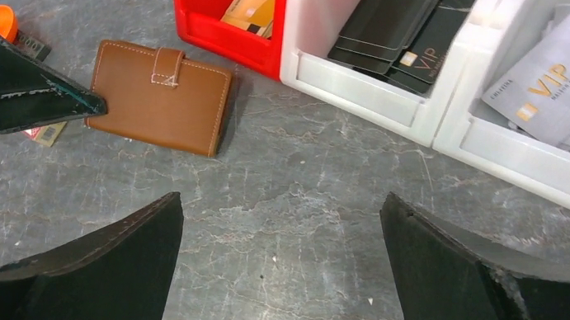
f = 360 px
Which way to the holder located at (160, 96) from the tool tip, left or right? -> left
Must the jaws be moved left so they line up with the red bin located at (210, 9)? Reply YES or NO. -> YES.
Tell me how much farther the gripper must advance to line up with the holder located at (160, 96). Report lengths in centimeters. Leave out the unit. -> 13.6
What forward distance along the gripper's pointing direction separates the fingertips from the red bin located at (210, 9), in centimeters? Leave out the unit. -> 23.5
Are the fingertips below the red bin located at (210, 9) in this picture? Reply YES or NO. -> YES.
